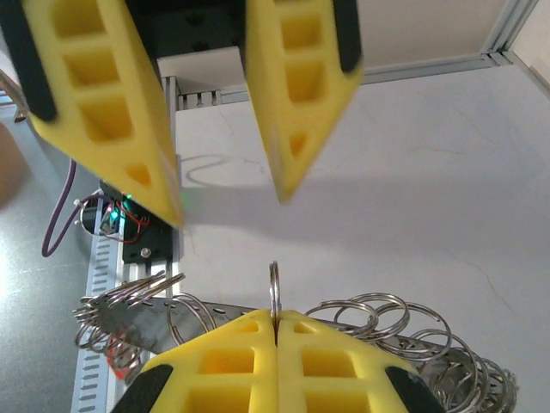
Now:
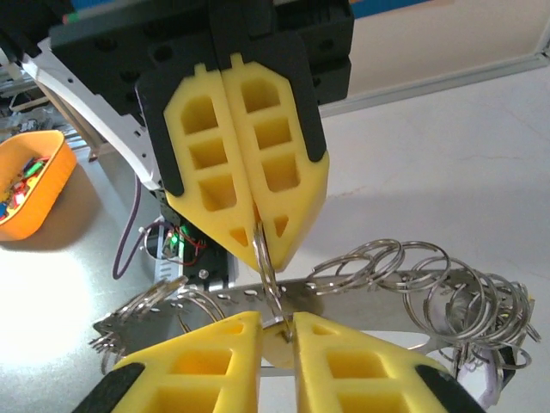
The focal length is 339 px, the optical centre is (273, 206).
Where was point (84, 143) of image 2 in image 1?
[9, 99]
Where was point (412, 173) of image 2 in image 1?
[363, 159]
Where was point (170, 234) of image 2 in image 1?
[110, 209]
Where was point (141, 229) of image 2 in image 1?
[76, 201]
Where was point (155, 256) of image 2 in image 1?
[92, 232]
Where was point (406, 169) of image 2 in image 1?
[357, 155]
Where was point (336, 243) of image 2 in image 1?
[285, 225]
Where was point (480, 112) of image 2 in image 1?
[429, 105]
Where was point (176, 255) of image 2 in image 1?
[116, 231]
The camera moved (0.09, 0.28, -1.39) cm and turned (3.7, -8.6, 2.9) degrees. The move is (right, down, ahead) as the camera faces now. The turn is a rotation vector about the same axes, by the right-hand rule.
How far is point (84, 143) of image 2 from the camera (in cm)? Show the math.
In image 1: (9, 99)
Lens distortion: small
Corrected for the turn = (9, 99) rotated by (-3.7, 8.6, -2.9) degrees = (82, 142)
Parallax in x = 82 - 84 = -2 px, too small to triangulate
Estimated depth ≈ 76.6 cm
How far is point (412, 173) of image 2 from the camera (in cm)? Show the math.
In image 1: (363, 159)
Lens distortion: small
Corrected for the turn = (363, 159) rotated by (-3.7, 8.6, -2.9) degrees = (417, 173)
Parallax in x = 417 - 412 = 5 px, too small to triangulate
Estimated depth ≈ 55.9 cm
